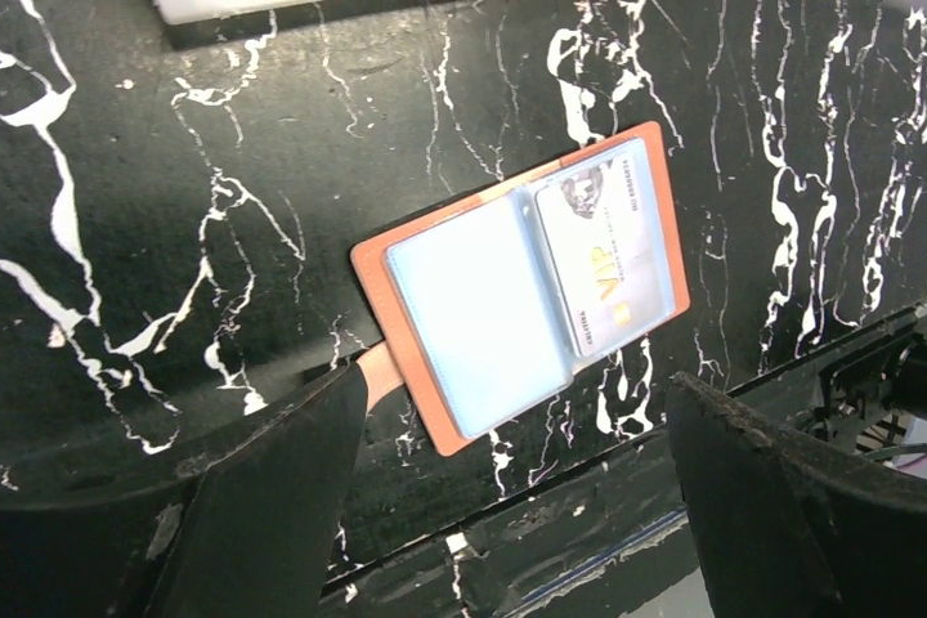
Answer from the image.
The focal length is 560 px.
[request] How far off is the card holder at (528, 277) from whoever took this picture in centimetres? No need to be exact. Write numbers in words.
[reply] twenty-five centimetres
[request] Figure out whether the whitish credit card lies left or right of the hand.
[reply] right
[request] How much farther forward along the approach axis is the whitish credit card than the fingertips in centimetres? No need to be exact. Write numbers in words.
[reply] eleven centimetres
